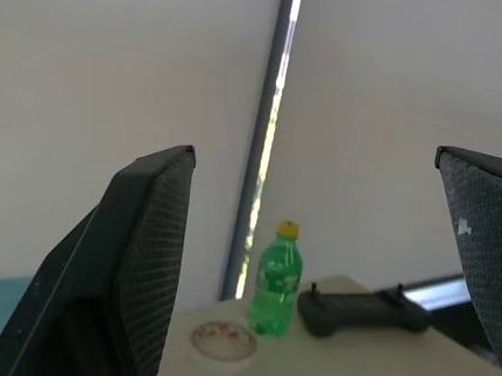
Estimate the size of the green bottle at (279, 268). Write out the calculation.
Physical span ≈ 16.0 cm
Endpoints: (267, 334), (289, 221)
Apparent span = √((289 − 267)² + (334 − 221)²) = 115 px
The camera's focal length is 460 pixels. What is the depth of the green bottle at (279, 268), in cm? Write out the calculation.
Depth = focal length × physical span ÷ apparent span = 460 × 16.0 ÷ 115 = 64.0 cm
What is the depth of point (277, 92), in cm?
94.1
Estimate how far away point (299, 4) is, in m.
0.916
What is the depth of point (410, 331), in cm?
75.4
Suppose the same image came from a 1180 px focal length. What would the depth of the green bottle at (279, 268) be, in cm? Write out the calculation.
Depth = focal length × physical span ÷ apparent span = 1180 × 16.0 ÷ 115 = 164.2 cm
